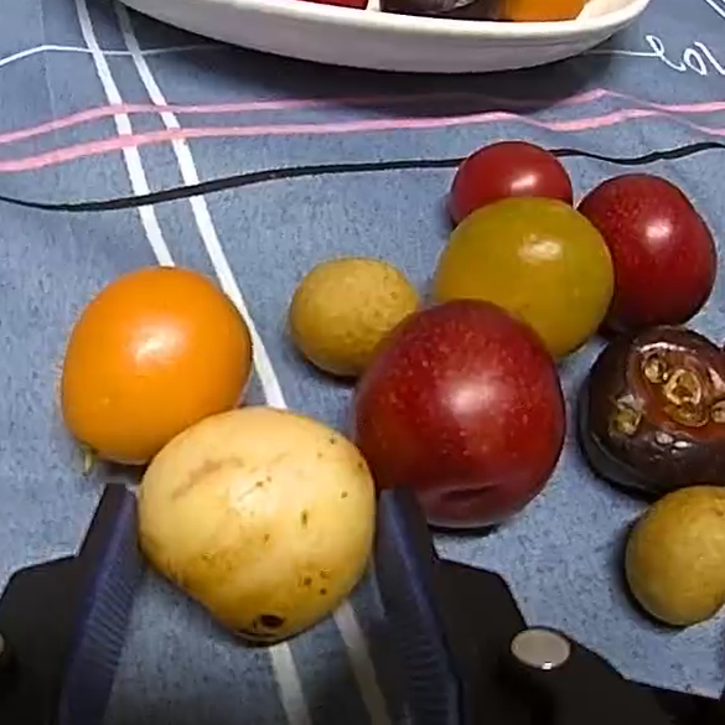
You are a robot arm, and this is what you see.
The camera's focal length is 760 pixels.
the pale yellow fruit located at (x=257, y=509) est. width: 37 mm
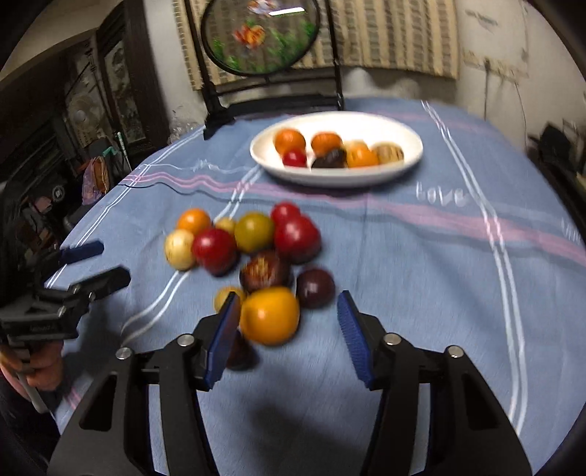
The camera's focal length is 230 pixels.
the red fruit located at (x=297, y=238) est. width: 37 mm
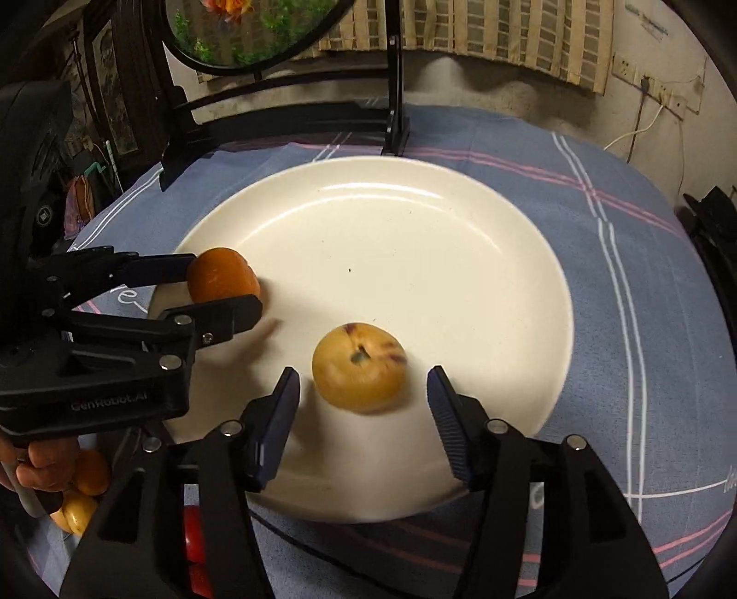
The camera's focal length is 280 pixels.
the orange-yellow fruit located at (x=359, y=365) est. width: 40 mm
